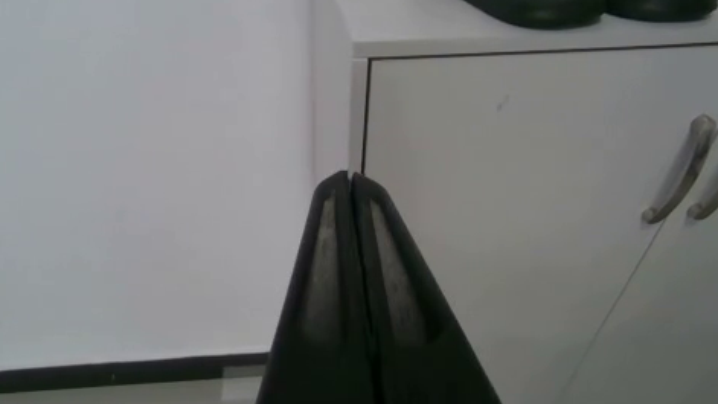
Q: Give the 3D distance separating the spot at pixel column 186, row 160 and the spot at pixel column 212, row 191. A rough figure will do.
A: ~5 centimeters
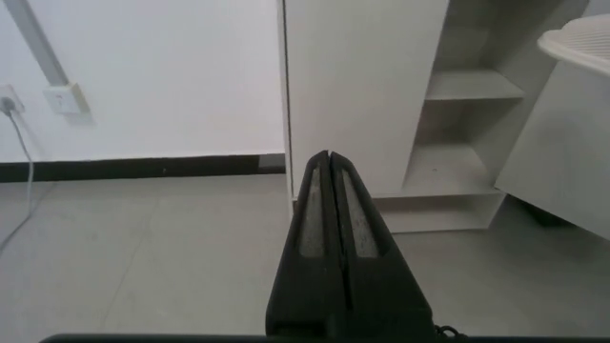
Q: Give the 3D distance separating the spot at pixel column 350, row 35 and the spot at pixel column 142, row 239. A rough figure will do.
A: ~54 centimeters
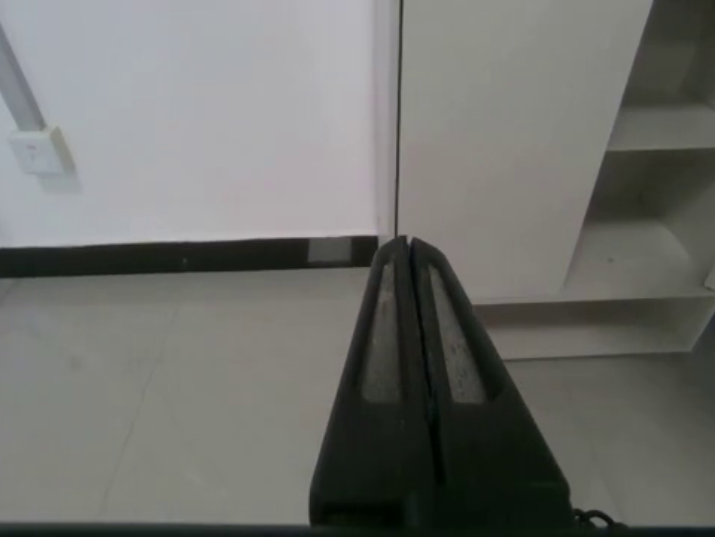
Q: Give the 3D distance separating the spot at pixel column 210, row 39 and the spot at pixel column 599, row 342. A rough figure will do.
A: ~63 centimeters
